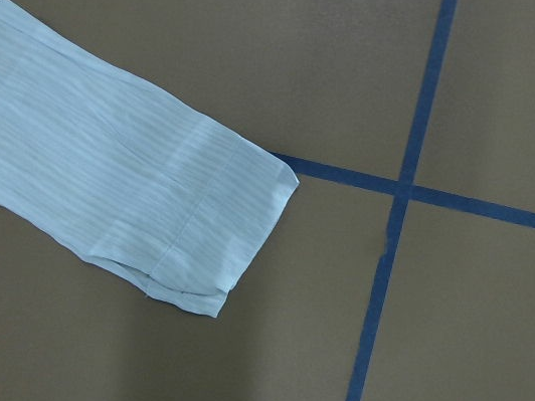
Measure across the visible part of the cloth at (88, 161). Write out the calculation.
Physical size ≈ 11.4 cm
Opposite edges: (46, 232), (139, 77)
Size in pixels = √((139 - 46)² + (232 - 77)²) = 181 px
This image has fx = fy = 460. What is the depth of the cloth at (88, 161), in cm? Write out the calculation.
Distance = focal length × physical size / size in pixels = 460 × 11.4 / 181 = 29.0 cm
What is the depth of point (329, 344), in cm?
29.3
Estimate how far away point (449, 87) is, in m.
0.284
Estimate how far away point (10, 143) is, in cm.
29.4
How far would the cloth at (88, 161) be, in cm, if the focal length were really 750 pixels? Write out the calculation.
Distance = focal length × physical size / size in pixels = 750 × 11.4 / 181 = 47.2 cm
